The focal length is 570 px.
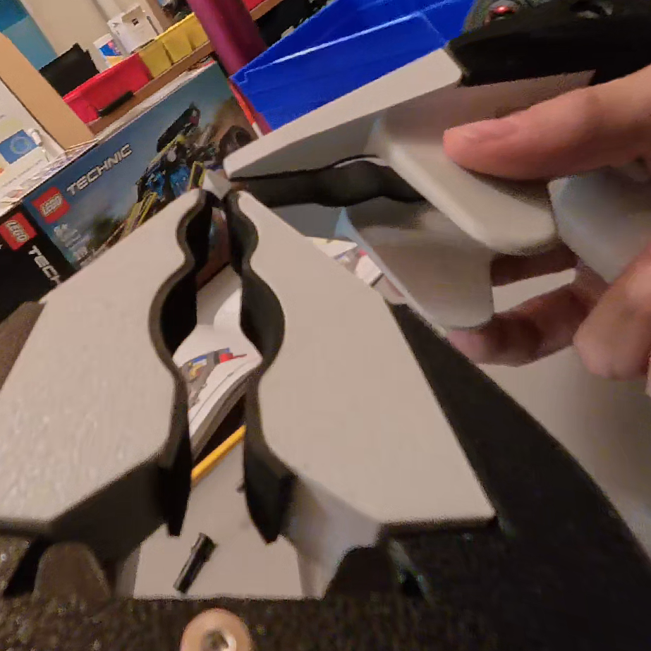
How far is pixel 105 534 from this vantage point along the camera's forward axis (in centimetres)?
6.7

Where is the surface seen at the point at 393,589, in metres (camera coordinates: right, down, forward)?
(0.006, 0.026, 0.064)

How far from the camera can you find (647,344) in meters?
0.159

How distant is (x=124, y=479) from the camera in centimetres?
6.7

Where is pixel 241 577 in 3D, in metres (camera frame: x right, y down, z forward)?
(-0.038, 0.100, 0.241)

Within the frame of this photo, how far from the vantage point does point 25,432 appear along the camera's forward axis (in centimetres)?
7.0

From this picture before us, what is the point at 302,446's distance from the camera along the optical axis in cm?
7.6

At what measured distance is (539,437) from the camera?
0.272 ft

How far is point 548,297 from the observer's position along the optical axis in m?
0.195

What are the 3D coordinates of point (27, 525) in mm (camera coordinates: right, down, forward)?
(-34, 22, 61)

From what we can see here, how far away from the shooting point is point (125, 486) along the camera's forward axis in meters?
0.067

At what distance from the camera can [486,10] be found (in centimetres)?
23.8
